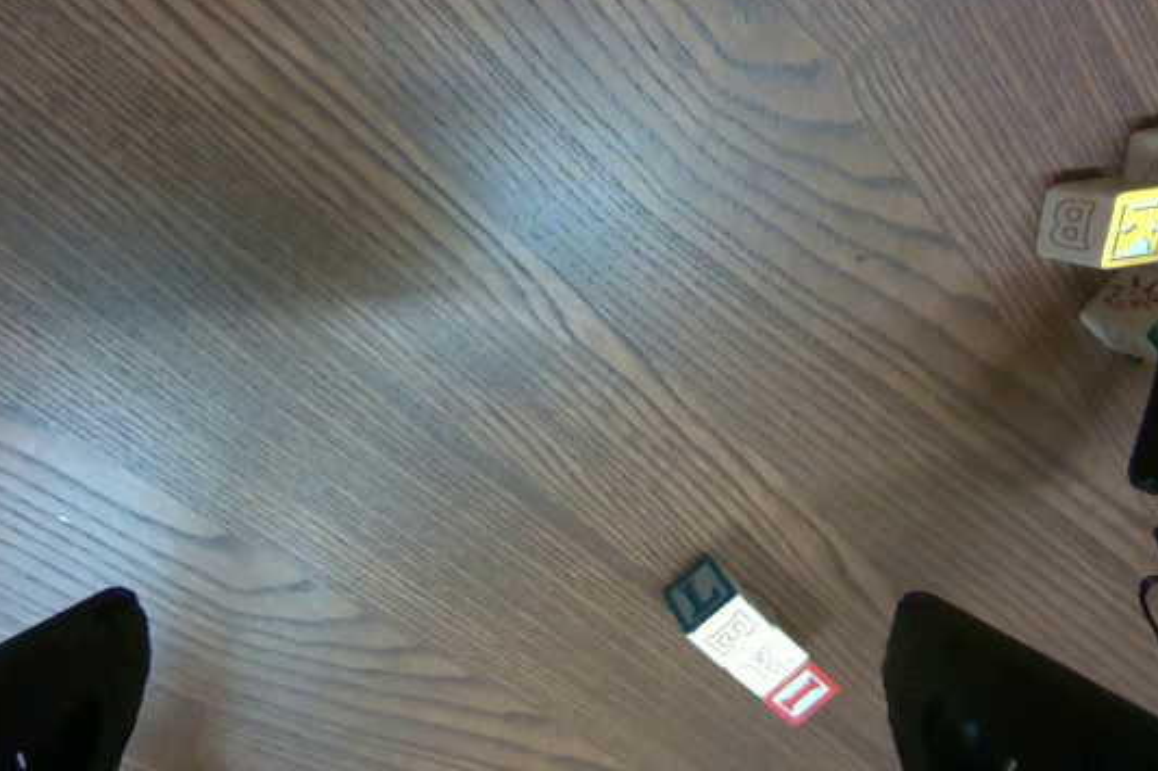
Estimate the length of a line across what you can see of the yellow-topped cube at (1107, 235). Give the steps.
Real size ≈ 3.4 cm
Edges: (1105, 268), (1113, 179)
Size in the image = √((1113 - 1105)² + (268 - 179)²) = 89 px
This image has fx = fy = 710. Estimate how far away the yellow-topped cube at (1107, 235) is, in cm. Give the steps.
Distance = focal length × real size / size in the image = 710 × 3.4 / 89 = 27.1 cm
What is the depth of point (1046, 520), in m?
0.363
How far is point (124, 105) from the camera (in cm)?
22.0
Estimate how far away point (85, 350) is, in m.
0.244
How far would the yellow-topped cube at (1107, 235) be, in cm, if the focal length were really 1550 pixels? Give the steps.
Distance = focal length × real size / size in the image = 1550 × 3.4 / 89 = 59.2 cm
